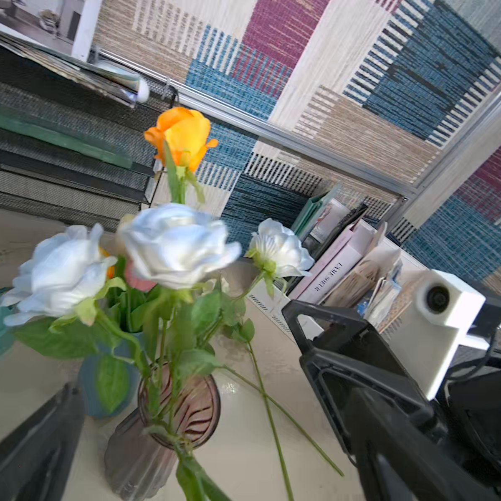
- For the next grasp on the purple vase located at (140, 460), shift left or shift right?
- left
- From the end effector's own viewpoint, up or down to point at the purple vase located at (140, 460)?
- down
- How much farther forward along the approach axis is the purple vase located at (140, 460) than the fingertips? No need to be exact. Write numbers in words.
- thirteen centimetres
